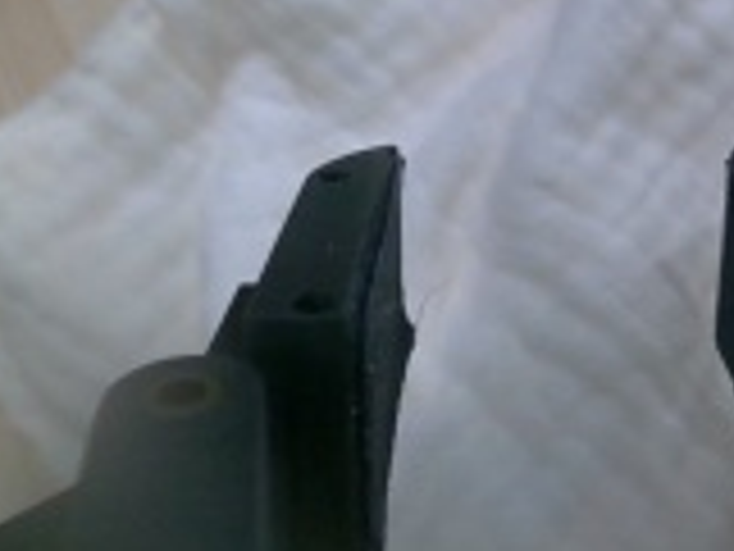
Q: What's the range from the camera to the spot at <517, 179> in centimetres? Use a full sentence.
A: The z-distance from the camera to the spot at <517, 179> is 15.5 cm.
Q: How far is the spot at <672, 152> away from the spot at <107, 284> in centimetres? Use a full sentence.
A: The distance of the spot at <672, 152> from the spot at <107, 284> is about 9.3 cm.
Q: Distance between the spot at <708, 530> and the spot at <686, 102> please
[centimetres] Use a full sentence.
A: The actual distance between the spot at <708, 530> and the spot at <686, 102> is close to 6.5 cm.
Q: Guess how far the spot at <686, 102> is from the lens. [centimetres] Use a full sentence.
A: The camera sees the spot at <686, 102> at a depth of 15.1 cm.
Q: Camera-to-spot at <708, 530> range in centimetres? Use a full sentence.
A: The distance from the camera to the spot at <708, 530> is 12.8 cm.
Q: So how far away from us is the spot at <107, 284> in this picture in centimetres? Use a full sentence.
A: The z-distance from the camera to the spot at <107, 284> is 16.7 cm.
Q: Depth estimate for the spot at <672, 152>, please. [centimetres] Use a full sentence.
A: Measured from the camera, the spot at <672, 152> is 14.7 cm away.
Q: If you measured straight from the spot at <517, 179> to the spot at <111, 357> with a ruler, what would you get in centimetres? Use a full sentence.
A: The real-world distance between the spot at <517, 179> and the spot at <111, 357> is approximately 6.9 cm.
